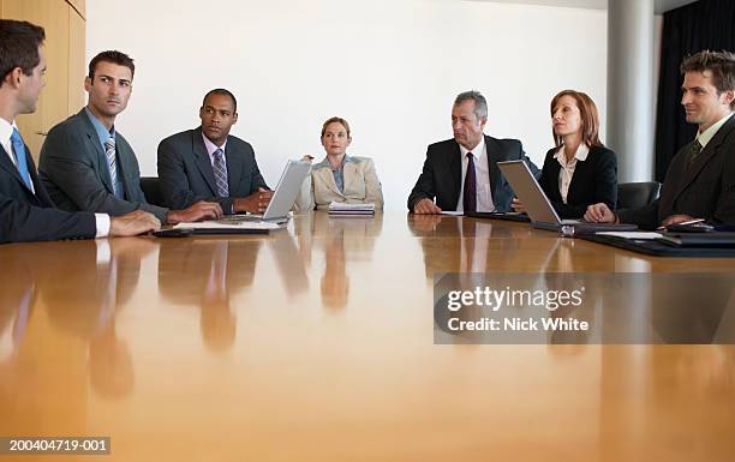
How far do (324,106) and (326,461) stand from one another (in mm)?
7617

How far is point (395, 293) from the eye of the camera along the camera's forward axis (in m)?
0.98

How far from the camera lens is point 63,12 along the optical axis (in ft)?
19.7

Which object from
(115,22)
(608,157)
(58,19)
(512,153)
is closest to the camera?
(608,157)

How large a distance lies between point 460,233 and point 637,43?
4.87m

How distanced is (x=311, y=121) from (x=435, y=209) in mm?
4310

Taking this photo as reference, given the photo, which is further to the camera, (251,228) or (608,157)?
(608,157)

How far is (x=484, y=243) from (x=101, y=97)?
7.72ft

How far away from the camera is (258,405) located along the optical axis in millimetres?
456

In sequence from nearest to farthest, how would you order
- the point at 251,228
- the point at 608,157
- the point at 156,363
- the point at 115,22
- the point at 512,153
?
the point at 156,363 < the point at 251,228 < the point at 608,157 < the point at 512,153 < the point at 115,22

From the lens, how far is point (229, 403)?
46 cm

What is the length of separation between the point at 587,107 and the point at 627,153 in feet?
9.13

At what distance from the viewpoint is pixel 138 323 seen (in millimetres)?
709

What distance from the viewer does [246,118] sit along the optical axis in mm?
7637

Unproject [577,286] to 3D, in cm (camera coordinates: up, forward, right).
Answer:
(-8, 100, 30)

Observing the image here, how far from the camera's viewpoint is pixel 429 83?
810cm

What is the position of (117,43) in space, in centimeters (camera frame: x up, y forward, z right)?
(193, 721, -258)

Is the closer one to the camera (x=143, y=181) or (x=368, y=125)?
(x=143, y=181)

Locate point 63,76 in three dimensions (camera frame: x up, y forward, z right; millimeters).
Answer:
(1311, 5922, -2576)

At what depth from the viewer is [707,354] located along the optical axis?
0.60 metres

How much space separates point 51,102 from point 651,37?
5.26 meters

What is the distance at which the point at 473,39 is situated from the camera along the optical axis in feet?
26.9

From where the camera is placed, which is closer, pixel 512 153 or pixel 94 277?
pixel 94 277
